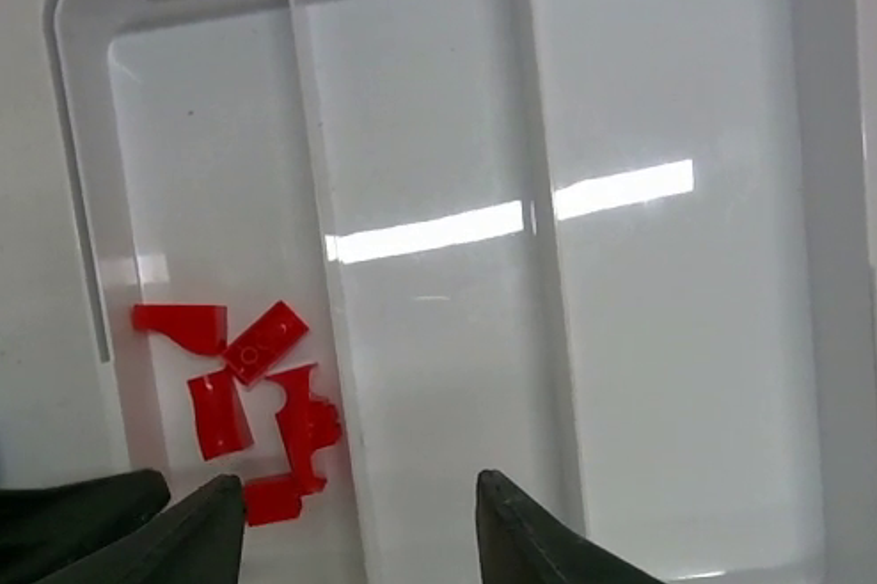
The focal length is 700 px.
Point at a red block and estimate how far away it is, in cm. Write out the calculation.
Location: (270, 338)
Endpoints: (233, 371), (295, 315)
Size in pixels = sqrt((295 - 233)^2 + (371 - 315)^2) = 84 px
Physical size: about 3.2 cm
Depth = focal length * physical size / size in pixels = 700 * 3.2 / 84 = 26.7 cm
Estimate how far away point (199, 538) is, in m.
0.11
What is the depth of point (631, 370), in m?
0.27
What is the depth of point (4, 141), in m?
0.28
